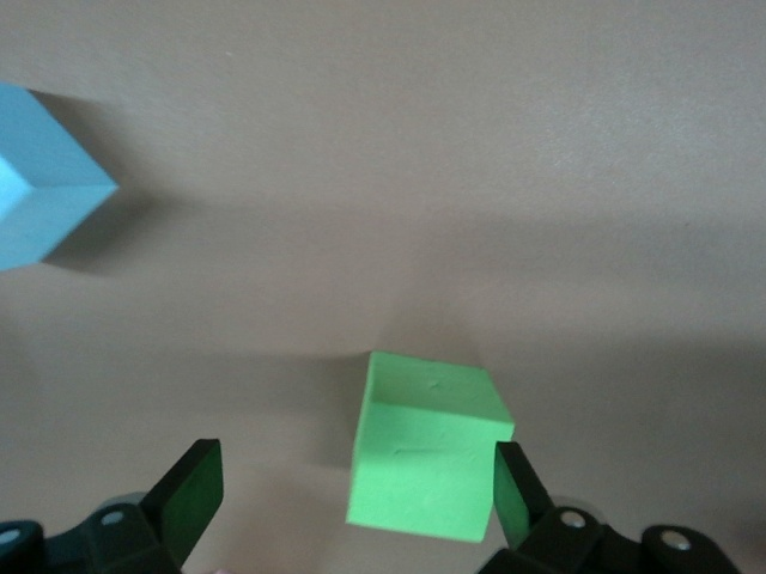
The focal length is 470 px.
(1) To push the light blue cube at x=54, y=184 away from the green block at x=435, y=417, should I put my hand on the left or right side of the light blue cube at x=54, y=184, as seen from the camera? Return JSON.
Solution: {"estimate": "right"}
(2) Suppose the light blue cube at x=54, y=184 were carried across to the other side of the gripper. Would the gripper then be to the left of it, as the camera sees it? Return JSON.
Solution: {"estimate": "yes"}
